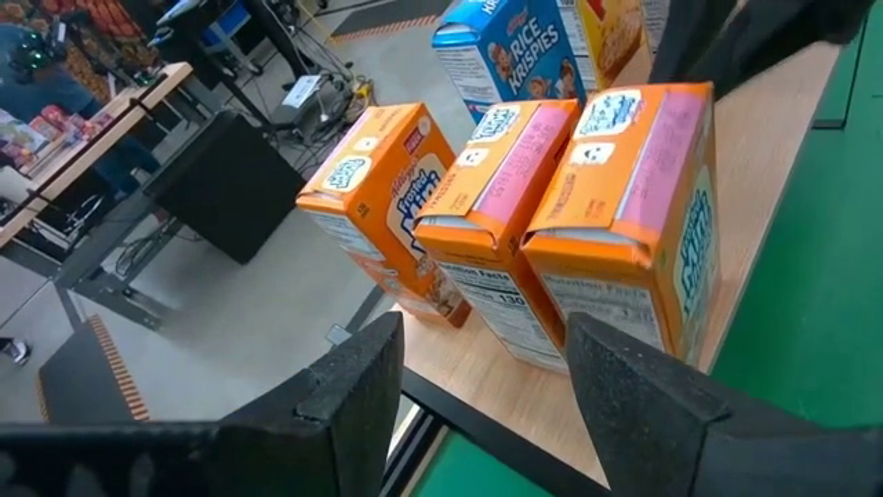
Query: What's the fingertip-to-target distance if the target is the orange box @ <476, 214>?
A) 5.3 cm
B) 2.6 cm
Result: A
